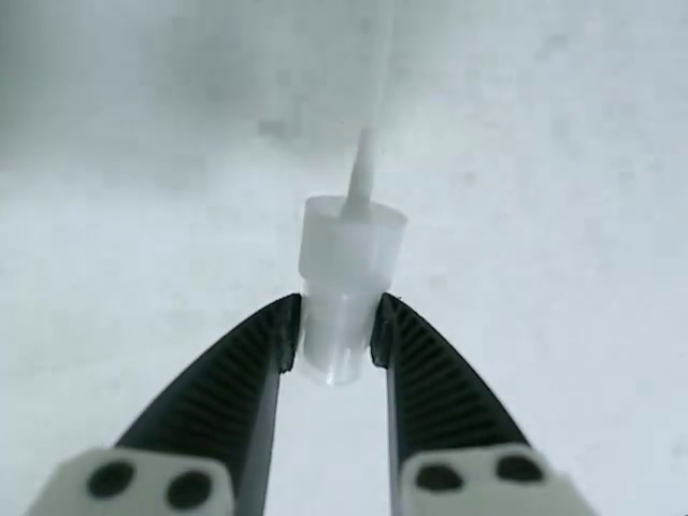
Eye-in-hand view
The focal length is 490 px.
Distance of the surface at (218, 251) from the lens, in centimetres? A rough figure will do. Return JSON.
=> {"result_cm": 16}
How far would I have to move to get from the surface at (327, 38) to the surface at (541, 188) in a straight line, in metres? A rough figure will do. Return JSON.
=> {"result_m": 0.12}
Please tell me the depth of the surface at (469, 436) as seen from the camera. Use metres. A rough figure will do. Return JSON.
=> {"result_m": 0.09}
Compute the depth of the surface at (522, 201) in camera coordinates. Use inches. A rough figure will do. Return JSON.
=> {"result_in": 8}
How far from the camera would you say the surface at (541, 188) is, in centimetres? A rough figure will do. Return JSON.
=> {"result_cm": 21}
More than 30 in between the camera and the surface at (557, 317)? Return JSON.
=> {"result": false}
